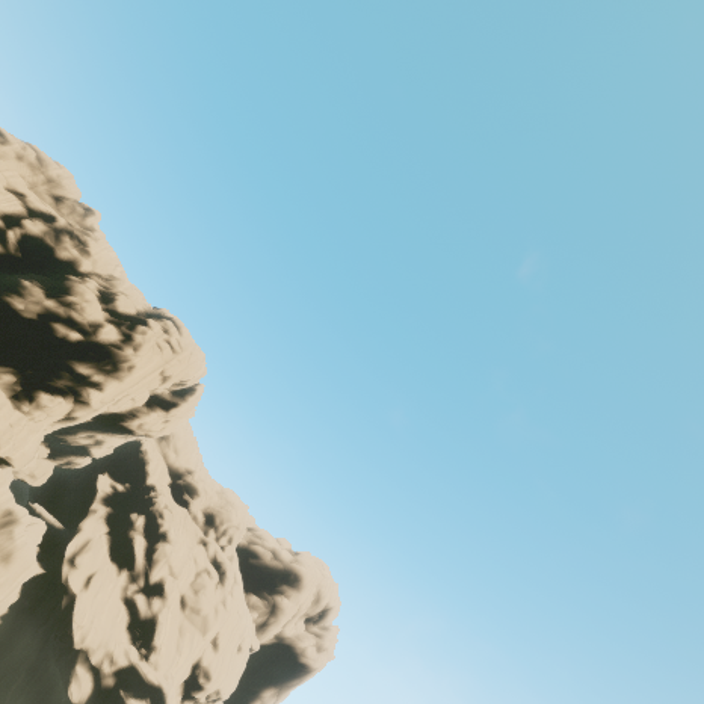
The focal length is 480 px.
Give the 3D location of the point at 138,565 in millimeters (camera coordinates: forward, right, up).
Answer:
(46831, -22172, -21724)

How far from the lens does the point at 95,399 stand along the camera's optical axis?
3800 centimetres

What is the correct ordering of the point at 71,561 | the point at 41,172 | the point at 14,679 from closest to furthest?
the point at 14,679
the point at 71,561
the point at 41,172

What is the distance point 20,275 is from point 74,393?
1104 centimetres

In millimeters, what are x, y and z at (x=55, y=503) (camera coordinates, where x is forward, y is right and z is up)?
(51211, -33841, -17100)

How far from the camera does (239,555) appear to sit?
242ft

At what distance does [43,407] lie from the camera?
35348 millimetres

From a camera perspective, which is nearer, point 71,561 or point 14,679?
point 14,679

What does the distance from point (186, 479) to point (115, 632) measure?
2653 cm

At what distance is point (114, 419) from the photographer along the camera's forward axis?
4349cm

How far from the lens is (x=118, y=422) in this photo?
43.8 metres

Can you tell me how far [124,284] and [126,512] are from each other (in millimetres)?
25834

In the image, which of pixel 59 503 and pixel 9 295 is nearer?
pixel 9 295

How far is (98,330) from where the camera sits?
125 feet

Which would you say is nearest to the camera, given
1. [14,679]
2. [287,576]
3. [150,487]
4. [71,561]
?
[14,679]

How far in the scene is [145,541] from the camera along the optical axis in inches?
1949

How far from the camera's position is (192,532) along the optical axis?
5861cm

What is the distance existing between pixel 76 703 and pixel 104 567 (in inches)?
449

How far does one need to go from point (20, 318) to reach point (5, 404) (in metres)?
6.61

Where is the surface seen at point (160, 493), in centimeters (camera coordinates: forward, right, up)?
(5771, -2433, -1759)

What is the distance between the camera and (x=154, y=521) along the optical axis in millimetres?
52891

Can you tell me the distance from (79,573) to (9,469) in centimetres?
1186
